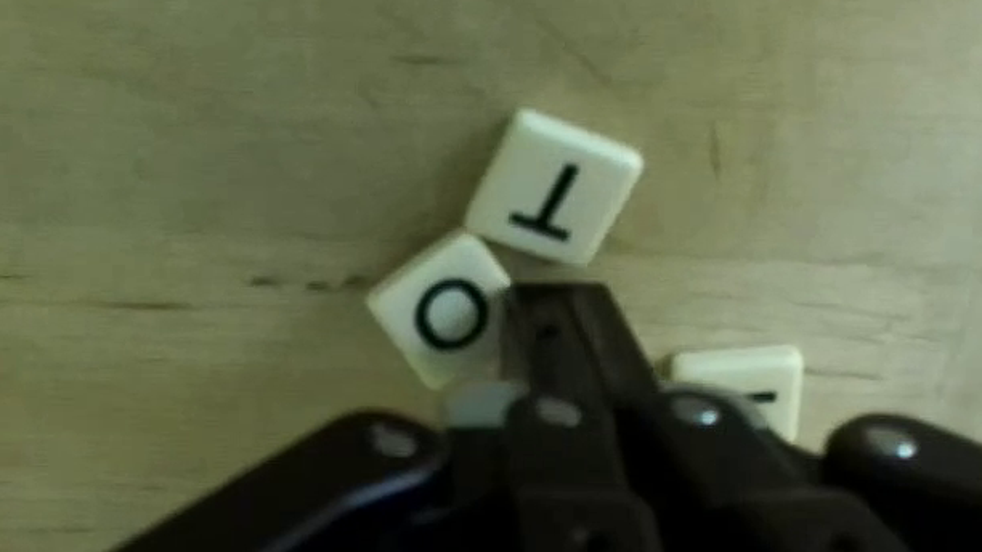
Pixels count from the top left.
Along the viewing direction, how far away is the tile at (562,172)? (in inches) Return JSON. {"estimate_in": 6.2}
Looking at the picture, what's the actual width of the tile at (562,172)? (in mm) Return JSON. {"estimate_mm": 19}
